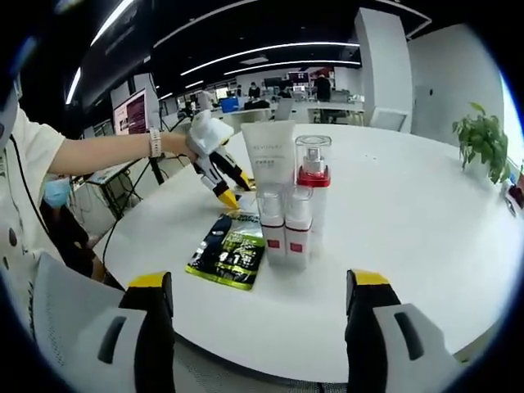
Q1. For this image, determine the depth of the dark green pouch. Reply in plain English.
A1. Looking through the camera, the dark green pouch is about 26.8 cm away.

Q2. Does the width of the white tube exceed 4 cm? Write 1 for yes and 0 for no.
A2. 1

Q3. The white tube — depth? Reply in plain English.
A3. From the look of it, the white tube is 18.6 cm from the camera.

